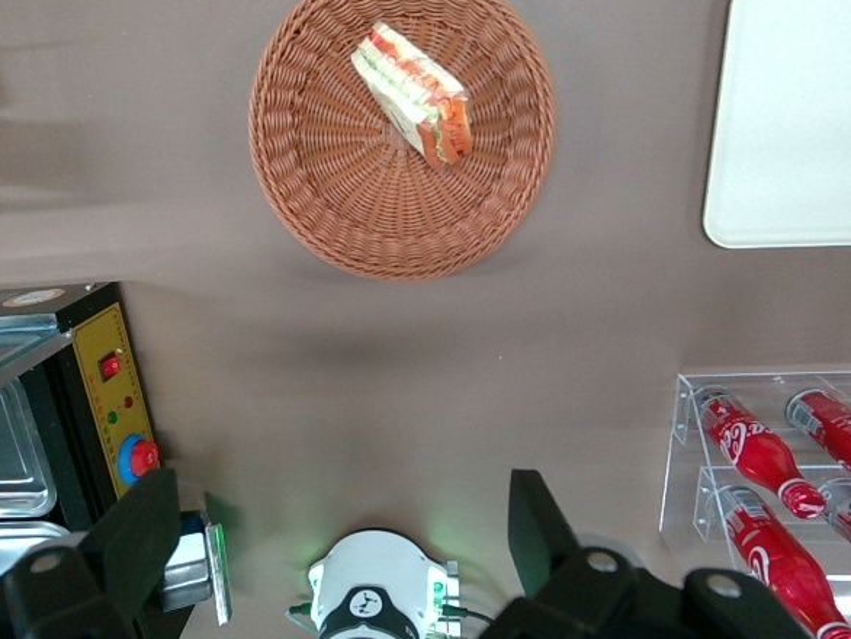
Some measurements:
<question>how far ahead of the gripper tips is the sandwich along its axis
Roughly is fine. Spell it out.</question>
<answer>thirty-three centimetres</answer>
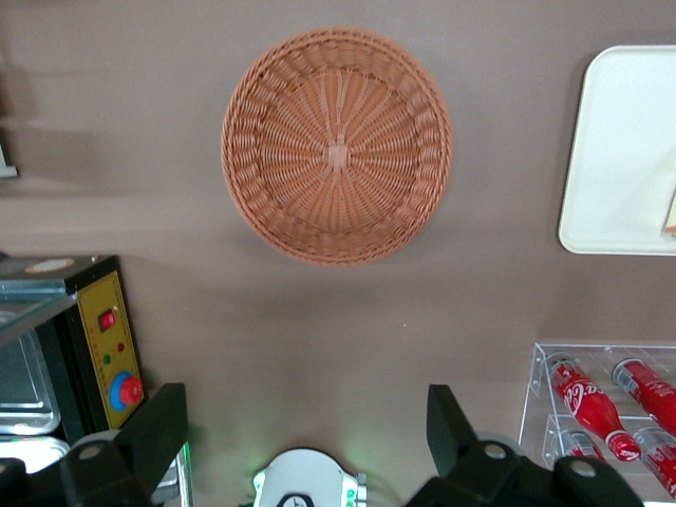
<question>how far ahead of the gripper tips is the basket seen at (336, 158) along its axis
Roughly is fine. Spell it out.</question>
<answer>forty-two centimetres</answer>
